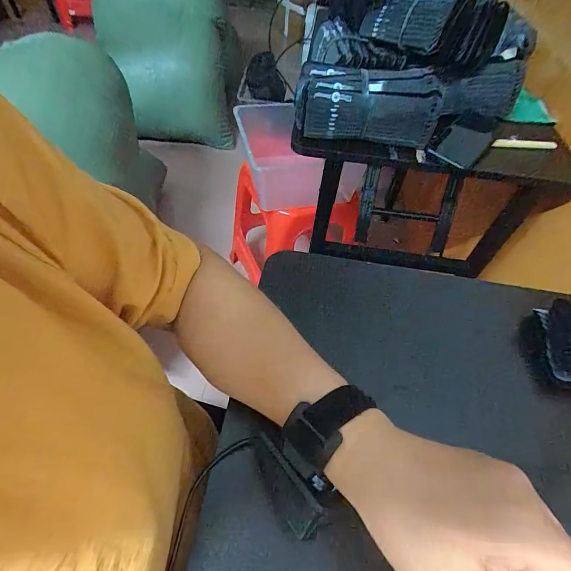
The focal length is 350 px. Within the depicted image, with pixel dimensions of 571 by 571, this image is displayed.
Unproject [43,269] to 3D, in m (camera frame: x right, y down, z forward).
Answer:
(-0.126, -0.008, 0.180)

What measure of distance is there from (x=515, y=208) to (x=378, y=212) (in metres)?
0.240

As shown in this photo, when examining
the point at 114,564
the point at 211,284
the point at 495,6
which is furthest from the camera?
the point at 495,6

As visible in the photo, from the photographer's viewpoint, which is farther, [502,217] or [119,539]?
[502,217]

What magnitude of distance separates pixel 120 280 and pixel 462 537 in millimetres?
233

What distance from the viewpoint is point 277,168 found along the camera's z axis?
1129 mm

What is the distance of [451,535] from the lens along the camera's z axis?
162mm

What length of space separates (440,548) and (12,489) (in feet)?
0.642

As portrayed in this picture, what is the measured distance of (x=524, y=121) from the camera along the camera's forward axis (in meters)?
0.644

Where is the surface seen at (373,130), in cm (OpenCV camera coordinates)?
(14.0, -24.7, 55.0)

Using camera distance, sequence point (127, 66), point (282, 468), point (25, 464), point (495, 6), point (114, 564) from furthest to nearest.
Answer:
1. point (127, 66)
2. point (495, 6)
3. point (282, 468)
4. point (114, 564)
5. point (25, 464)

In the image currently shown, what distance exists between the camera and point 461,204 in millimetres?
636

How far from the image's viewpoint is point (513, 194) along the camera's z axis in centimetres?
59.9

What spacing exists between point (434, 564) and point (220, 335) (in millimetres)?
200

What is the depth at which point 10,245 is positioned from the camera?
167mm

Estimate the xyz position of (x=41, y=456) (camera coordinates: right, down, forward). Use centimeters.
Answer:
(-11.2, 7.9, 15.9)

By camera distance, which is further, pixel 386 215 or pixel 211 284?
pixel 386 215

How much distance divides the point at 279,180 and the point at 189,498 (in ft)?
3.428

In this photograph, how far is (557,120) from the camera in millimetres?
674

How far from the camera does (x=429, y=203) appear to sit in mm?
655

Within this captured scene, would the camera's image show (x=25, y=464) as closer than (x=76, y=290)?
Yes

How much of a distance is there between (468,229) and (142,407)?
2.193ft

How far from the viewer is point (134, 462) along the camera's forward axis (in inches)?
8.11
